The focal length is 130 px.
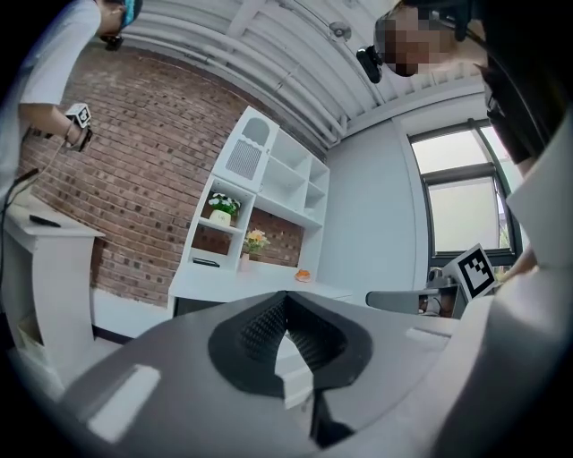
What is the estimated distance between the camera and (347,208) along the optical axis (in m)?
1.460

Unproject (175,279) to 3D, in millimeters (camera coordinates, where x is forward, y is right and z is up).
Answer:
(348, -360, -171)

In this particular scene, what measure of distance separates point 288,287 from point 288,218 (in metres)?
0.679

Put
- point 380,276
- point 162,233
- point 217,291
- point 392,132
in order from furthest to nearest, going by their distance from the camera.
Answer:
point 392,132 → point 380,276 → point 162,233 → point 217,291

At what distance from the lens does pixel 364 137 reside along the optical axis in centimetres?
150.8

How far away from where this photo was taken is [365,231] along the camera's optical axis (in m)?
1.236

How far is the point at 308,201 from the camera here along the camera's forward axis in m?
1.413

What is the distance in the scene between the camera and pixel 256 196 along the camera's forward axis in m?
0.879

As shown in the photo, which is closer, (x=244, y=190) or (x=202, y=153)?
(x=244, y=190)

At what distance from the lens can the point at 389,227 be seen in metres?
1.064

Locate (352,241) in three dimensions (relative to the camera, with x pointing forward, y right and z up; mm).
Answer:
(1311, 681, -157)

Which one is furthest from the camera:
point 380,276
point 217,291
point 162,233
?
point 380,276

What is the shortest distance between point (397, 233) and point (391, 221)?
12.2cm

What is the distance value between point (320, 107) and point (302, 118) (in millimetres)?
299

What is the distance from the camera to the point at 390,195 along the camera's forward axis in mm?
1121

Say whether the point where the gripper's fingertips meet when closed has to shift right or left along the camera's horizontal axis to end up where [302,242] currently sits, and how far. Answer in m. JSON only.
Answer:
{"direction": "right", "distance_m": 0.155}

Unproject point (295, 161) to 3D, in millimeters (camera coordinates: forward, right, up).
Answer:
(1321, 99, 682)

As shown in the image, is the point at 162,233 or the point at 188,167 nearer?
the point at 162,233

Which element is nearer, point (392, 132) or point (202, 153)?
point (202, 153)

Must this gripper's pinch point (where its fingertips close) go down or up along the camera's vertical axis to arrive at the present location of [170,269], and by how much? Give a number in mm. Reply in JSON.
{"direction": "down", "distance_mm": 241}

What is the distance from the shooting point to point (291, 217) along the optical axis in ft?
3.956

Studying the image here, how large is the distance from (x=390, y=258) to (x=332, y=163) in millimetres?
1513

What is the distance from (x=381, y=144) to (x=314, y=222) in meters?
1.336

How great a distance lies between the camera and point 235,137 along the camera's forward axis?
0.749 m

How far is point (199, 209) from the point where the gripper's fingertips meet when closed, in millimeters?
706

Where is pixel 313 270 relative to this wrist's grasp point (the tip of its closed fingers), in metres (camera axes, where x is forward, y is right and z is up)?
(1.052, 0.237, -0.339)

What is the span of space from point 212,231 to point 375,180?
1658 millimetres
